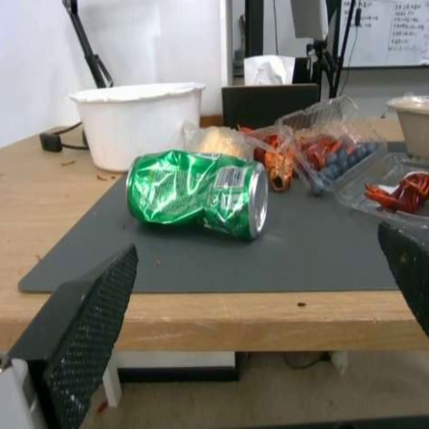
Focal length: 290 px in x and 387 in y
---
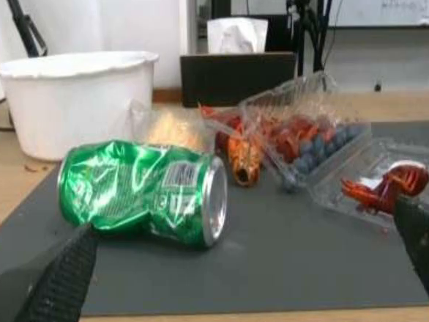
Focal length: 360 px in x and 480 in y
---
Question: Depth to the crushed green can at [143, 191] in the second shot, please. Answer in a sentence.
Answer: The crushed green can at [143, 191] in the second shot is at a depth of 0.299 m.

